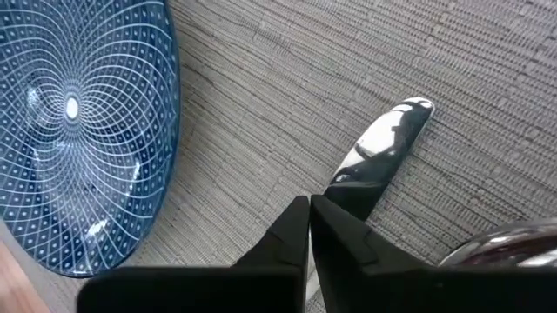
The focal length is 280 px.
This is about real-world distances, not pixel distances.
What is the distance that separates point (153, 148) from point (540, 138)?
165 mm

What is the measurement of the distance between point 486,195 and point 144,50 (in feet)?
0.566

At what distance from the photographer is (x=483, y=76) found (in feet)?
0.307

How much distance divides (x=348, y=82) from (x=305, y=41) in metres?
0.026

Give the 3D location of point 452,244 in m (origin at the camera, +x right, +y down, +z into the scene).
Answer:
(0.062, 0.031, 0.100)

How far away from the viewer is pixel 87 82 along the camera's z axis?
0.181 meters

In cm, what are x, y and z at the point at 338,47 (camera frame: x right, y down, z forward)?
(2.4, -4.5, 11.3)

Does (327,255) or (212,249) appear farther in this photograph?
(212,249)

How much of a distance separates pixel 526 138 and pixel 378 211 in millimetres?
53

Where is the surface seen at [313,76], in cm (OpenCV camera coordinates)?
(1.4, -3.5, 11.8)

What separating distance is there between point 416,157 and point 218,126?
3.53 inches

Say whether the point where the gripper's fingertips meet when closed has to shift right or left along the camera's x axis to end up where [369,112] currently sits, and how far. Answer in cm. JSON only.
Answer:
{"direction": "right", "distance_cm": 2.4}

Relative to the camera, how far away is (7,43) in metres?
0.207

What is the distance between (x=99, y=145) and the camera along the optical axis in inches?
7.07

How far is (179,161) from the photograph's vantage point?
15.3cm

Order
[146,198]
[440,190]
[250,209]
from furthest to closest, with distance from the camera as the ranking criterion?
[146,198], [250,209], [440,190]

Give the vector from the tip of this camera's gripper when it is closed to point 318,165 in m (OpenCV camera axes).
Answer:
(0.006, -0.016, 0.011)

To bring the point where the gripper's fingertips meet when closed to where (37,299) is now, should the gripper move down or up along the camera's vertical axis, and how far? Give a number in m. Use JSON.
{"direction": "down", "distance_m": 0.099}

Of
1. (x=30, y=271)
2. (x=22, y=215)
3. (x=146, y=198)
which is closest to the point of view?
(x=146, y=198)

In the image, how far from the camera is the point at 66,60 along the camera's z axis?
7.48 inches

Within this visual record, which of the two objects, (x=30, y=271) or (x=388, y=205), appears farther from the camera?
(x=30, y=271)

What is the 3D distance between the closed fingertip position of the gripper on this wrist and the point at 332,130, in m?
0.033

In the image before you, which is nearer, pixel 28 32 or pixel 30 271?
pixel 28 32

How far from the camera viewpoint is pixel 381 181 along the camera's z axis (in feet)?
0.353

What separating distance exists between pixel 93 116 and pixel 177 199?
0.085 m

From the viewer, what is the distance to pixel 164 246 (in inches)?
6.35

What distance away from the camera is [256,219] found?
13.4 cm
